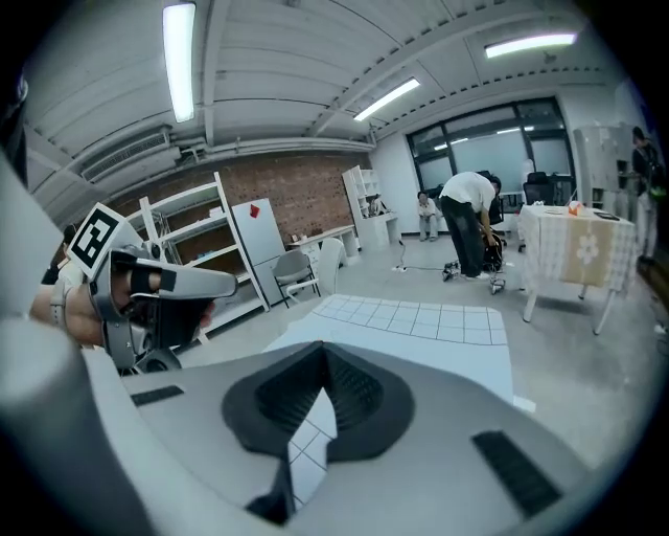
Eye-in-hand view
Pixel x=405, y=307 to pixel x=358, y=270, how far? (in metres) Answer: About 2.24 metres, straight-line.
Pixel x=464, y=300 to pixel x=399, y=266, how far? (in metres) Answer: About 1.19 metres, straight-line.
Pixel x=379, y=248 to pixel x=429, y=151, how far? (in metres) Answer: About 2.60 metres, straight-line.
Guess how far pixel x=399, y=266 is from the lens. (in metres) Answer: Its depth is about 2.32 metres.
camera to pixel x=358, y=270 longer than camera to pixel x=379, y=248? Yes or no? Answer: No.
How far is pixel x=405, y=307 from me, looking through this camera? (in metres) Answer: That's 0.48 metres.
